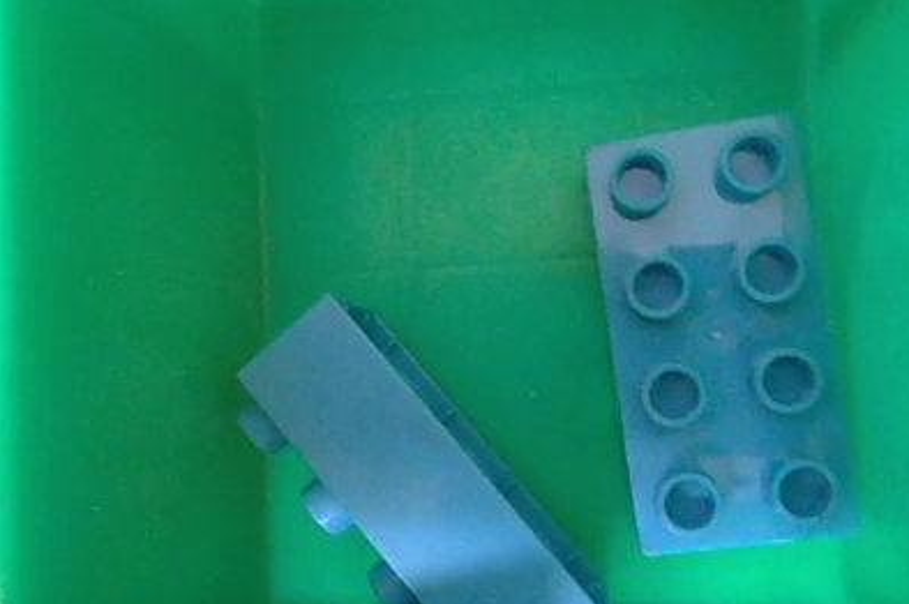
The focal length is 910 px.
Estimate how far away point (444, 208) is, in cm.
16.2
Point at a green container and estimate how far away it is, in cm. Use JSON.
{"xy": [282, 38], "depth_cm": 16.8}
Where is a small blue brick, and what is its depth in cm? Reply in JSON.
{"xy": [709, 263], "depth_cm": 13.4}
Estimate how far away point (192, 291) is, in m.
0.14
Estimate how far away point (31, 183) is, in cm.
9.8
